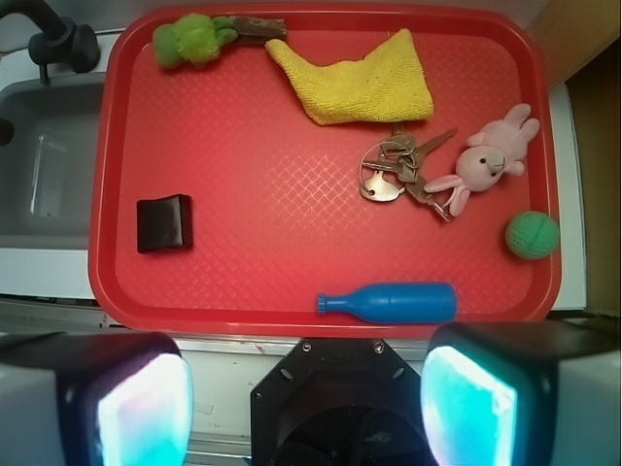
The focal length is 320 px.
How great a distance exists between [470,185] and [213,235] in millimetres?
237

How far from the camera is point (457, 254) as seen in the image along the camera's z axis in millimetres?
292

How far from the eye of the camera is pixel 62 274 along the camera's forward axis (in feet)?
1.07

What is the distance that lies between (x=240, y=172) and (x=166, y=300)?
0.454ft

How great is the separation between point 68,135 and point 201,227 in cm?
20.5

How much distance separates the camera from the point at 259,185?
0.992 feet

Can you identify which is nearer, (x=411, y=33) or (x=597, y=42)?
(x=597, y=42)

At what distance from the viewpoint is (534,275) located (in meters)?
0.28

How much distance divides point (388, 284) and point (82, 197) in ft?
1.08

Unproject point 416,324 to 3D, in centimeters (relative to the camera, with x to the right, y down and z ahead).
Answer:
(10.3, 7.5, 27.1)

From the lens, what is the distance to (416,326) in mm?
270

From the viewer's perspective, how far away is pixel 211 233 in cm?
29.9

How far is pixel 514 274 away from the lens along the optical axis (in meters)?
0.29

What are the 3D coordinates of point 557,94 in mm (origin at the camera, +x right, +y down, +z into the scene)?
(274, -150, 307)

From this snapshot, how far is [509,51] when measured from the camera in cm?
30.7

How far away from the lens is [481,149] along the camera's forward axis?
0.888ft

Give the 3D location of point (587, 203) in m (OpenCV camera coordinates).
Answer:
(0.290, -0.034, 0.293)

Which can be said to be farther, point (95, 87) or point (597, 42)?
point (95, 87)

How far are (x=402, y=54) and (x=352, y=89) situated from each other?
56mm

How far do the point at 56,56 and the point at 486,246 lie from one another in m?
0.48
